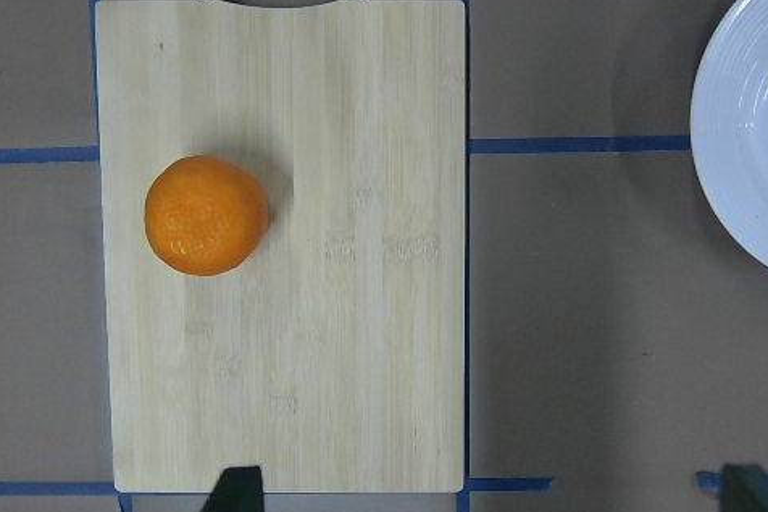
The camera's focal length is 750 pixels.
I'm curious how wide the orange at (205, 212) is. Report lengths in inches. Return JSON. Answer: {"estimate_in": 2.7}
